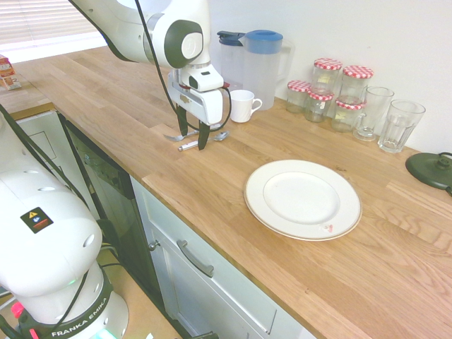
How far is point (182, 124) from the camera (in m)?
0.76
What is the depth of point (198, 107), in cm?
64.0
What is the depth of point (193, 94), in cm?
64.3
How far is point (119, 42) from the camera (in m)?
0.52
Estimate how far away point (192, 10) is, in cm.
52.4
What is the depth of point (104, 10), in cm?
46.7
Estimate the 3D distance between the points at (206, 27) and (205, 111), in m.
0.17
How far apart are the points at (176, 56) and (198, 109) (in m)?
0.16
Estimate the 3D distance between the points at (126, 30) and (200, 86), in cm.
16.8
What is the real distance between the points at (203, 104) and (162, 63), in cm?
13.0
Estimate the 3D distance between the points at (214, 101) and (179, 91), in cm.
13.1
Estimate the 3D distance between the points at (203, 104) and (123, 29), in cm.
20.9
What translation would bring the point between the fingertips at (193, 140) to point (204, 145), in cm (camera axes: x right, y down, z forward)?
3.2, 1.6, -3.3
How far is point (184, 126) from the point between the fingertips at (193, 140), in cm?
4.9
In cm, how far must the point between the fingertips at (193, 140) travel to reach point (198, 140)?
5.3
